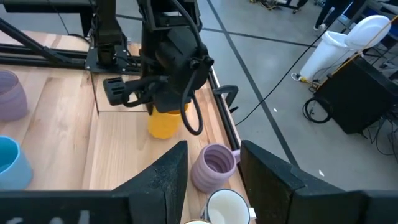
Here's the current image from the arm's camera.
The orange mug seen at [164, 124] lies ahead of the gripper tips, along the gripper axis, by 0.33 m.
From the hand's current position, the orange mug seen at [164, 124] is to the left.
